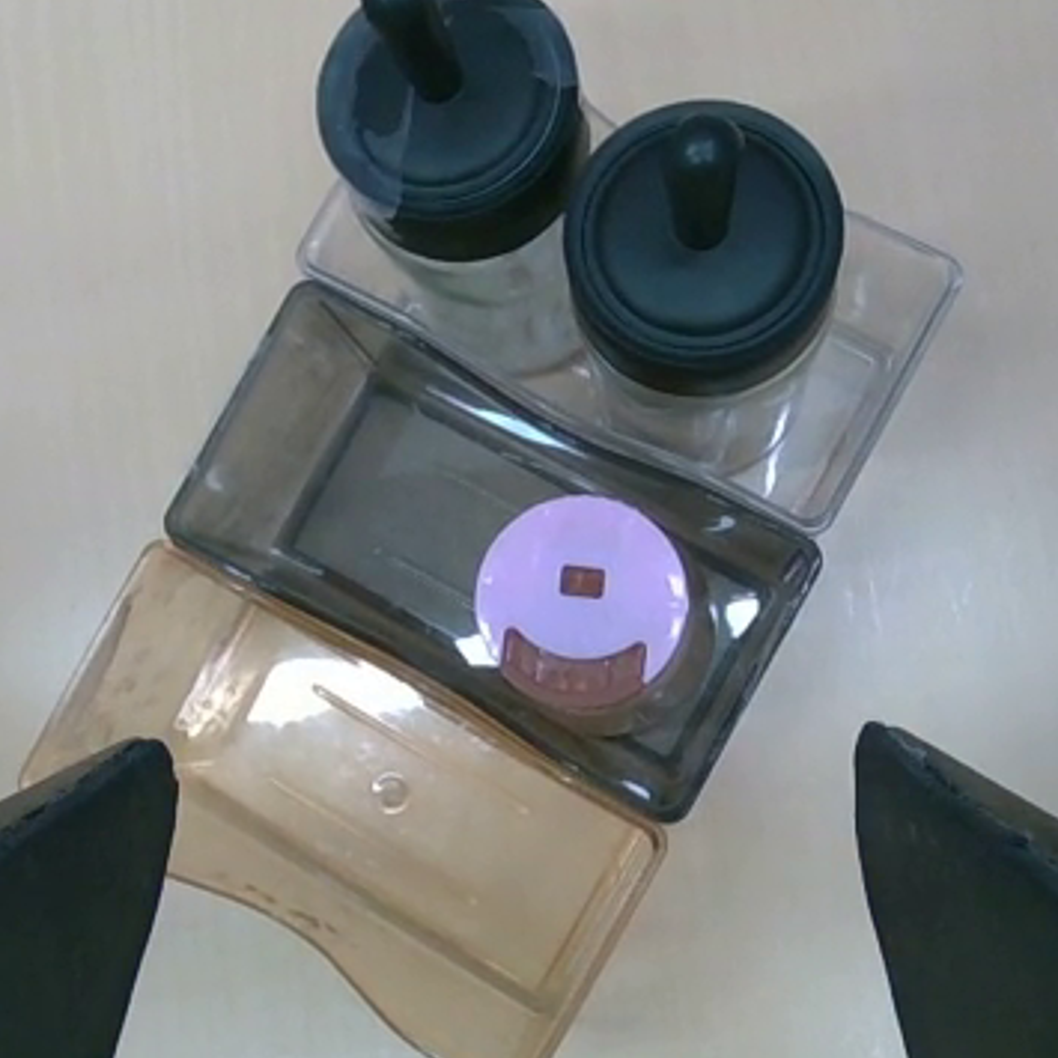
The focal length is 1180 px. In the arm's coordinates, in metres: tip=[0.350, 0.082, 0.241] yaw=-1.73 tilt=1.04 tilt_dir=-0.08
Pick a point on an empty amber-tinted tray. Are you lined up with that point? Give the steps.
Empty amber-tinted tray: at (353, 824)
Where the gripper would land if it went straight down: (614, 776)
Offset right in the picture ≈ -0.088 m
Offset up in the picture ≈ -0.013 m
Picture right, in the arm's axes = (cos(yaw), sin(yaw)) = (cos(-1.73), sin(-1.73)) = (-0.159, -0.987)
Picture up, in the arm's axes = (-sin(yaw), cos(yaw)) = (0.987, -0.159)
Move = offset right × picture right + offset up × picture up = -0.088 × (-0.159, -0.987) + (-0.013) × (0.987, -0.159) = (0.001, 0.089) m
New position = tip + move = (0.350, 0.082) + (0.001, 0.089) = (0.351, 0.171) m
Distance to move = √(0.001² + 0.089²) = 0.089 m
Lined up (within 0.02 m)? 0.089 ≥ 0.02, so no
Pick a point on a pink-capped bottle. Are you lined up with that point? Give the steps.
Pink-capped bottle: at (585, 597)
Where the gripper would land if it went straight down: (614, 776)
Offset right in the picture ≈ -0.002 m
Offset up in the picture ≈ 0.037 m
Picture right, in the arm's axes = (cos(yaw), sin(yaw)) = (cos(-1.73), sin(-1.73)) = (-0.159, -0.987)
Picture up, in the arm's axes = (-sin(yaw), cos(yaw)) = (0.987, -0.159)
Move = offset right × picture right + offset up × picture up = -0.002 × (-0.159, -0.987) + 0.037 × (0.987, -0.159) = (0.037, -0.004) m
New position = tip + move = (0.350, 0.082) + (0.037, -0.004) = (0.387, 0.078) m
Distance to move = √(0.037² + (-0.004)²) = 0.037 m
Lined up (within 0.02 m)? 0.037 ≥ 0.02, so no
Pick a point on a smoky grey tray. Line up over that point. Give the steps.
Smoky grey tray: at (341, 448)
Where the gripper would land if it went straight down: (614, 776)
Offset right in the picture ≈ -0.091 m
Offset up in the picture ≈ 0.105 m
Picture right, in the arm's axes = (cos(yaw), sin(yaw)) = (cos(-1.73), sin(-1.73)) = (-0.159, -0.987)
Picture up, in the arm's axes = (-sin(yaw), cos(yaw)) = (0.987, -0.159)
Move = offset right × picture right + offset up × picture up = -0.091 × (-0.159, -0.987) + 0.105 × (0.987, -0.159) = (0.118, 0.073) m
New position = tip + move = (0.350, 0.082) + (0.118, 0.073) = (0.468, 0.155) m
Distance to move = √(0.118² + 0.073²) = 0.139 m
Already lined up (within 0.02 m)? 0.139 ≥ 0.02, so no
